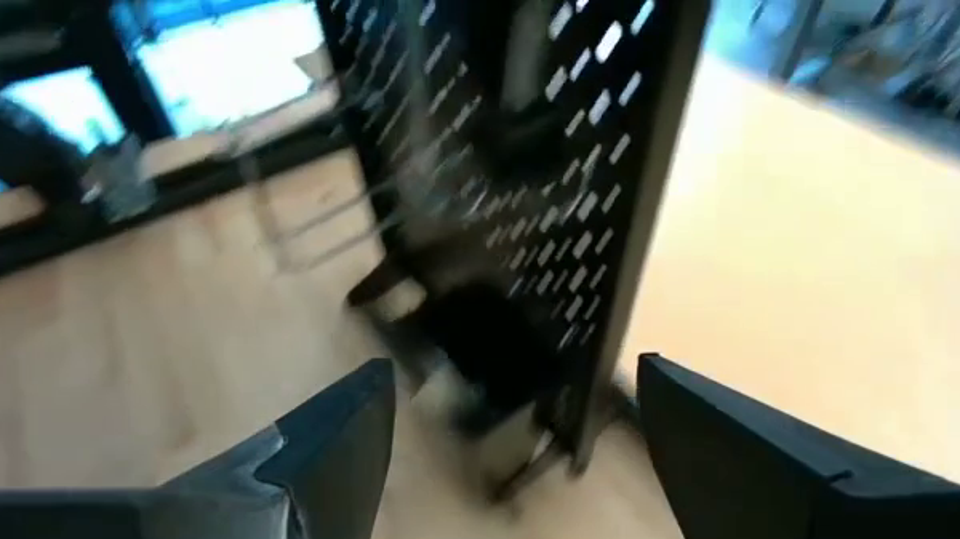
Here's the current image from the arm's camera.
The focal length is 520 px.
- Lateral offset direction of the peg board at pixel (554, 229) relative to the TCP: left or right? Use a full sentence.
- In the photo, the peg board is found to the right of the gripper.
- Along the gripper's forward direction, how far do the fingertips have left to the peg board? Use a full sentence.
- Ignoring sideways offset, the peg board is ahead of the fingertips along the gripper's axis by 6.5 in.
